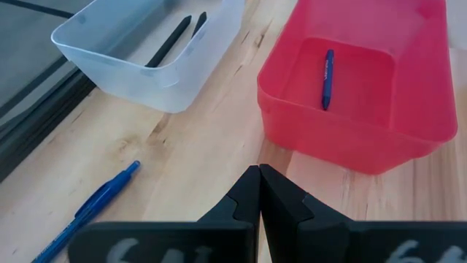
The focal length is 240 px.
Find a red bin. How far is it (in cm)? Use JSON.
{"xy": [388, 121], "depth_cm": 22.6}
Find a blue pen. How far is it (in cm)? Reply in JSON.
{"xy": [109, 190], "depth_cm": 18.8}
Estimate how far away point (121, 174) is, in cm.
19.5
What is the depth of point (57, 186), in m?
0.198
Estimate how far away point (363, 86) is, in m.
0.251
